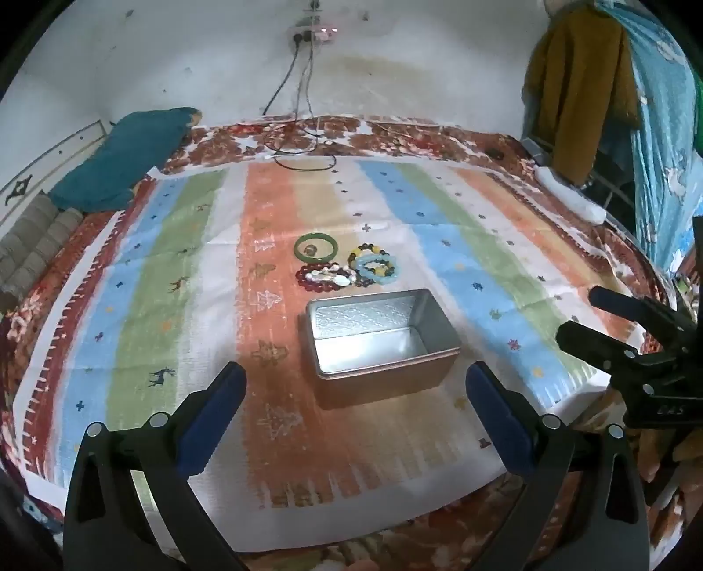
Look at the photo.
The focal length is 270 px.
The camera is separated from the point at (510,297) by 403 mm.
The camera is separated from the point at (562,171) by 845 mm.
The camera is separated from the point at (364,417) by 247 mm.
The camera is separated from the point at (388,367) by 226 mm.
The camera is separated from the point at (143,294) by 320 mm.
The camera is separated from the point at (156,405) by 212 mm.
